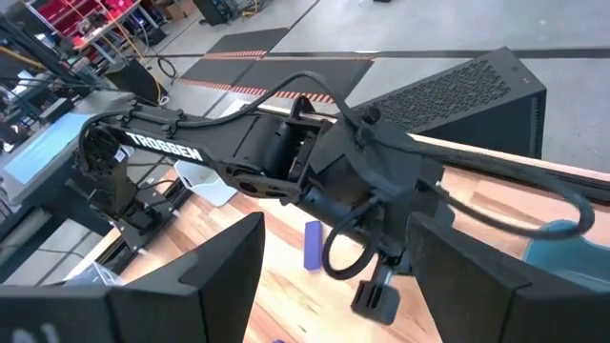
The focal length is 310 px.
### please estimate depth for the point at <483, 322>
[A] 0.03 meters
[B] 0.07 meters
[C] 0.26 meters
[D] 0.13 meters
[B] 0.07 meters

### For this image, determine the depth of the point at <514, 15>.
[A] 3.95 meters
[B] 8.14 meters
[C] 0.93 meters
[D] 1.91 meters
[D] 1.91 meters

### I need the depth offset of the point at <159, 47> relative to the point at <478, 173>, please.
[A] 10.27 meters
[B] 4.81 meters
[B] 4.81 meters

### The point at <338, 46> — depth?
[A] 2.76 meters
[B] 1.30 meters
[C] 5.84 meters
[A] 2.76 meters

